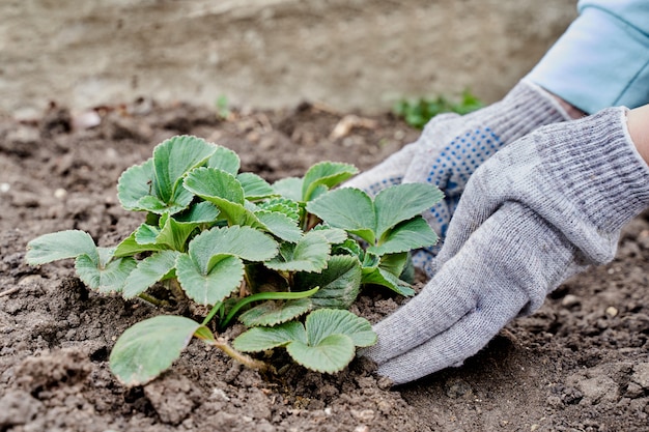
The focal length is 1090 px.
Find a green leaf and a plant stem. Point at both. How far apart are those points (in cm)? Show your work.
Green leaf: pixel (314, 339), depth ≈ 66.3 cm
Plant stem: pixel (266, 297), depth ≈ 66.8 cm
Gap in the image plane ≈ 3.8 cm
Depth gap = 66.8 - 66.3 = 0.5 cm
Straight-line distance = √(gap in the image plane² + depth gap²) = √(3.8² + 0.5²) = 3.8 cm
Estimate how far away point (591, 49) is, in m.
0.825
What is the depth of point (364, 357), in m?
0.696
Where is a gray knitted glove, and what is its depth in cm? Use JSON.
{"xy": [459, 151], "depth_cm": 81.5}
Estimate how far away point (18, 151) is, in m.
1.002
